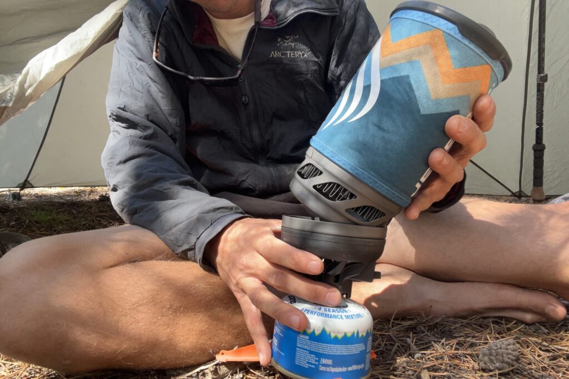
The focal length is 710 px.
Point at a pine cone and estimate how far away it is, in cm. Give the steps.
Position in the image: (499, 355)
Edges: (478, 363), (519, 348)
Apparent size = √((519 - 478)² + (363 - 348)²) = 44 px
Physical size ≈ 5.0 cm
Distance from the camera = focal length · physical size / apparent size = 710 · 5.0 / 44 = 80.7 cm
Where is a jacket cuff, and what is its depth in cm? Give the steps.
Position in the image: (211, 235)
Edges: (196, 262), (232, 213)
Apparent size = √((232 - 196)² + (262 - 213)²) = 61 px
Physical size ≈ 6.9 cm
Distance from the camera = focal length · physical size / apparent size = 710 · 6.9 / 61 = 80.3 cm
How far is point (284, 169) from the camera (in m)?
1.033
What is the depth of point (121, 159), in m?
0.933
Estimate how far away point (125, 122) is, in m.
0.976
